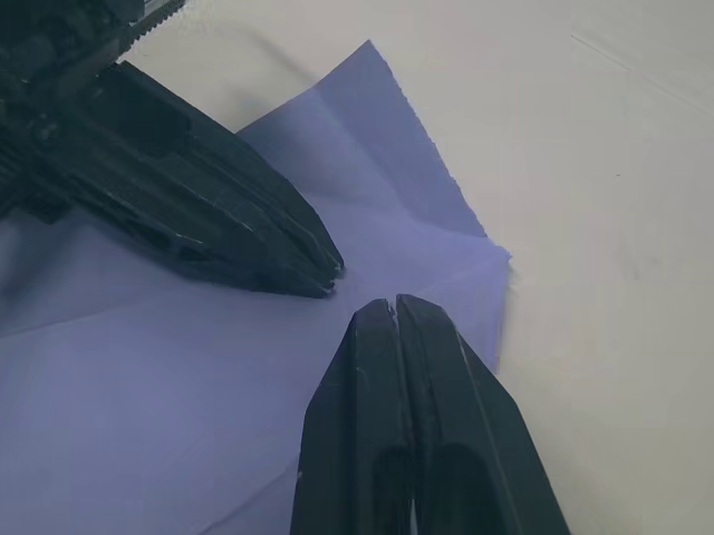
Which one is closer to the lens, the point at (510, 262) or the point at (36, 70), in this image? The point at (36, 70)
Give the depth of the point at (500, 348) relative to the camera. About 112 mm
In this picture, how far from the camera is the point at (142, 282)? About 112 mm
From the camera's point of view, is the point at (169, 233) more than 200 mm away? No
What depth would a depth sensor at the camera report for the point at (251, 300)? About 115 mm
